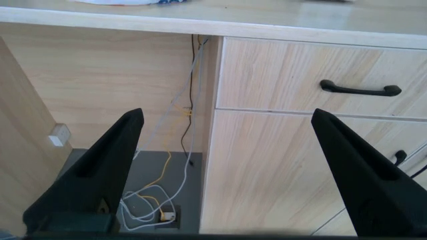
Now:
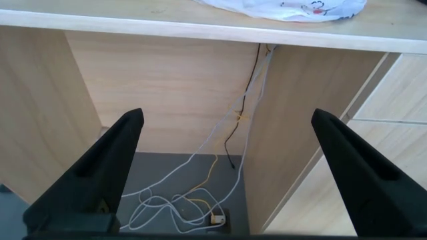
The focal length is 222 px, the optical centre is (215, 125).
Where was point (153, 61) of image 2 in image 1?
[92, 56]
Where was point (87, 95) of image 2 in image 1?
[32, 91]
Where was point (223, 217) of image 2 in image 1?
[173, 213]
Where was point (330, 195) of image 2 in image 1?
[243, 189]
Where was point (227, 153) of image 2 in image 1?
[183, 150]
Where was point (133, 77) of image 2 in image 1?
[75, 72]
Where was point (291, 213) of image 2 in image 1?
[217, 209]
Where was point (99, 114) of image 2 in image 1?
[50, 110]
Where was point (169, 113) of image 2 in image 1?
[120, 109]
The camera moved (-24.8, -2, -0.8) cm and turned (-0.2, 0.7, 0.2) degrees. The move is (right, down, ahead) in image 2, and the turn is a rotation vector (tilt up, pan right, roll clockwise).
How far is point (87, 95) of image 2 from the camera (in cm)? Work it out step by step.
Match in image 1: (32, 91)
Lens distortion: small
Without the rotation = (32, 91) rotated by (0.2, -0.7, -0.2) degrees = (27, 91)
Shift in x = 27 − 87 = -60 px
Pixels from centre = 27 − 215 = -188 px
Depth = (focal length × move right − pixels from centre × move ahead) ÷ shift = (222 × (-24.8) − (-188) × (-0.8)) ÷ (-60) = (-5505.6 − 150.4) ÷ (-60) = -5656 ÷ (-60) = 94.3 cm
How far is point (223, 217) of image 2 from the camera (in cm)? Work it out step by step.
Match in image 1: (173, 213)
Lens distortion: small
Without the rotation = (173, 213) rotated by (0.2, -0.7, -0.2) degrees = (171, 212)
Shift in x = 171 − 223 = -52 px
Pixels from centre = 171 − 215 = -44 px
Depth = (focal length × move right − pixels from centre × move ahead) ÷ shift = (222 × (-24.8) − (-44) × (-0.8)) ÷ (-52) = (-5505.6 − 35.2) ÷ (-52) = -5540.8 ÷ (-52) = 106.6 cm
